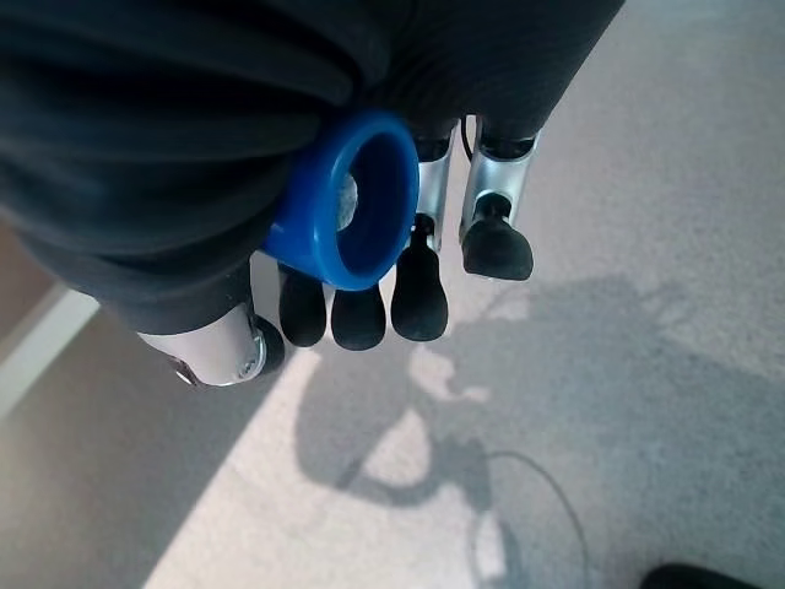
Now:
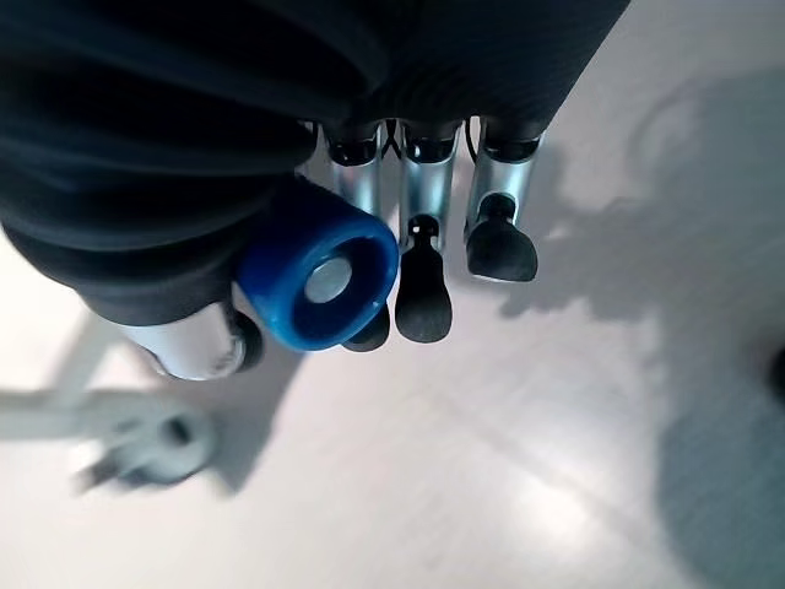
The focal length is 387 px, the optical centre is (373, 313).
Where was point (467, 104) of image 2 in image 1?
on the gripper
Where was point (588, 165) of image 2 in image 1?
[438, 366]
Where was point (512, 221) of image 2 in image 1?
on the gripper
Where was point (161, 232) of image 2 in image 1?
on the gripper
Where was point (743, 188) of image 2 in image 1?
[567, 395]
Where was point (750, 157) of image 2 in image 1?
[567, 366]
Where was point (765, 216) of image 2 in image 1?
[590, 423]
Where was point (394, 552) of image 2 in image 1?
out of view
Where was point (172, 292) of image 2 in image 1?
on the gripper
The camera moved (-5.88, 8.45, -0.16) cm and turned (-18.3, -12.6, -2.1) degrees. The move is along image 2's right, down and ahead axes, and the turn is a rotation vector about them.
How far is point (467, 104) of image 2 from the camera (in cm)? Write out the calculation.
In image 1: it moves with the camera, so can't triangulate
Depth by eye ≈ 9.0 cm
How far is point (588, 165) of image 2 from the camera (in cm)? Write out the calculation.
In image 1: (438, 366)
Lens distortion: small
Corrected for the turn = (438, 366) rotated by (18.3, 12.6, 2.1) degrees = (532, 244)
Parallax in y = 244 - 165 = 79 px
Pixels from centre = 244 - 313 = -69 px
Depth = (focal length · move down - pixels from centre · move ahead) / parallax = (387 · 8.45 - (-69) · (-0.16)) / 79 = (3270.15 - 11.04) / 79 = 3259.11 / 79 = 41.3 cm
